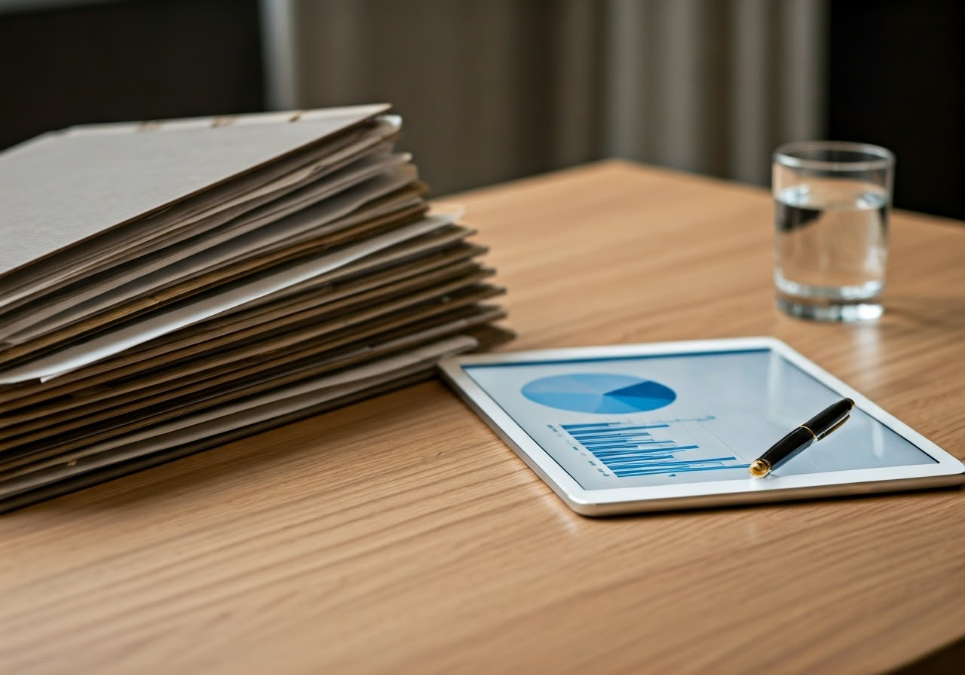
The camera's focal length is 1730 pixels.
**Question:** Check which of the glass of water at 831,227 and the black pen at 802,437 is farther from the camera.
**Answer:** Looks like the glass of water.

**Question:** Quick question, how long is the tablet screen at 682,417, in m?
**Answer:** 0.244m.

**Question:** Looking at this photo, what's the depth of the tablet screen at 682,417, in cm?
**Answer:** Approximately 88.4cm.

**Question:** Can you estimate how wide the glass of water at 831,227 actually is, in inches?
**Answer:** Maybe 2.6in.

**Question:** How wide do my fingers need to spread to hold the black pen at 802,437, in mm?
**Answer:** Roughly 11mm.

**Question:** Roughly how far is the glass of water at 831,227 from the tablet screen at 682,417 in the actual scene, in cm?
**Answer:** Somewhere around 20.6cm.

